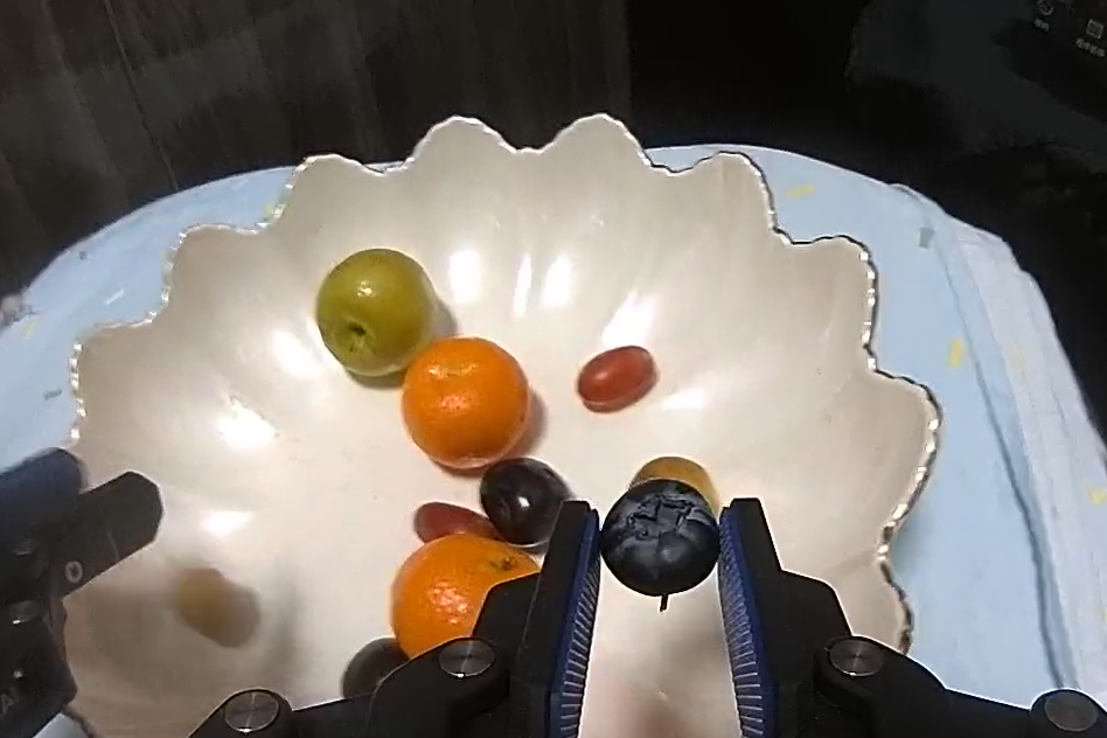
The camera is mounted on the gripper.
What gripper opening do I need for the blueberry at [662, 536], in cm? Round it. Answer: 2 centimetres
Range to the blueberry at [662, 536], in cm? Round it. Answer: 11 centimetres
